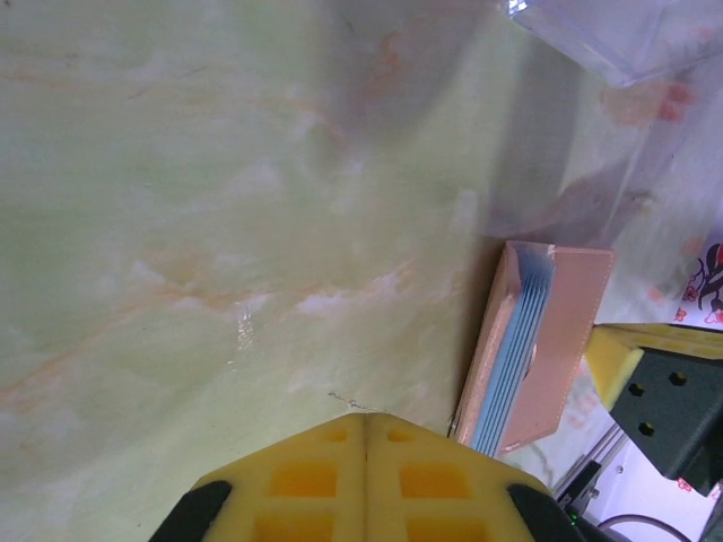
Query: Compute the depth of pixel (307, 193) in camera coordinates.
1: 16.2 centimeters
2: 9.7 centimeters
Result: 2
Query: Please tell me the depth of pixel (638, 504) as seen from the camera.
1: 29.9 centimeters
2: 63.6 centimeters
3: 135.2 centimeters
4: 287.5 centimeters
Result: 2
Query: Is pixel (568, 313) at less than 10 centimeters from the camera?
1: Yes
2: No
Result: 2
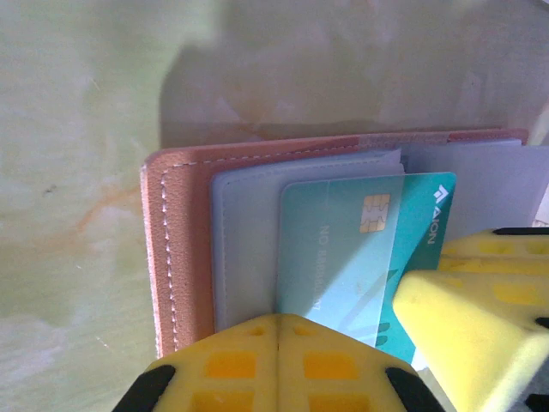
Query: Compute the depth of pixel (239, 300) in camera coordinates.
1: 24.2 centimeters
2: 14.2 centimeters
3: 8.3 centimeters
4: 4.9 centimeters
Result: 3
Query: Please tell me the depth of pixel (205, 247) as seen from the camera.
1: 3.7 centimeters
2: 1.8 centimeters
3: 0.8 centimeters
4: 7.7 centimeters
Result: 4
Query: Is pixel (96, 153) at less than 5 centimeters from the camera?
1: Yes
2: No
Result: 2
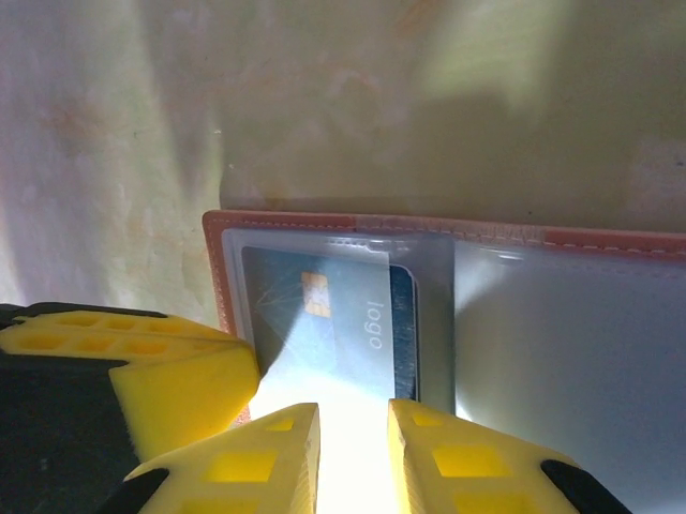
Query: Compute the depth of pixel (199, 447) in camera coordinates.
1: 7.0 centimeters
2: 16.3 centimeters
3: 10.7 centimeters
4: 4.6 centimeters
Result: 1
Query: Please tell me the depth of pixel (416, 451) as seen from the camera.
1: 3.7 centimeters
2: 6.7 centimeters
Result: 2
Query: Is pixel (286, 114) at less than 7 centimeters from the camera?
1: No
2: Yes
Result: 1
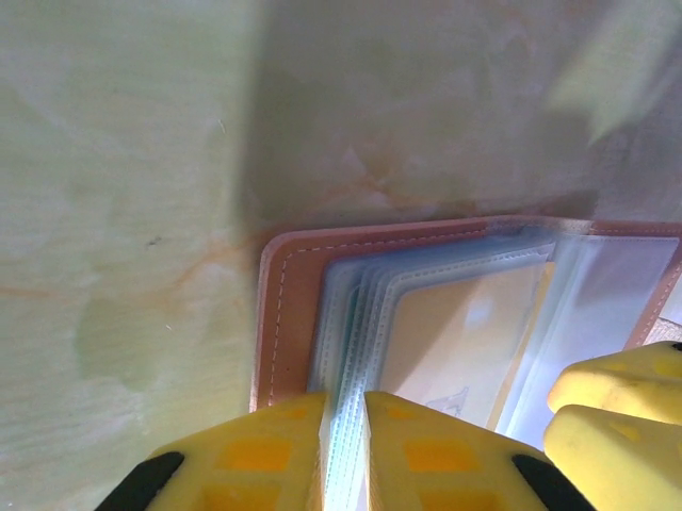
Query: Compute the depth of pixel (463, 18) in camera coordinates.
1: 78.8 centimeters
2: 16.8 centimeters
3: 36.4 centimeters
4: 7.8 centimeters
Result: 4
Query: Please tell me the depth of pixel (393, 303) as seen from the camera.
1: 3.9 centimeters
2: 8.4 centimeters
3: 1.8 centimeters
Result: 2
Query: Is pixel (456, 400) at less than 20 centimeters from the camera?
1: Yes
2: No
Result: 1
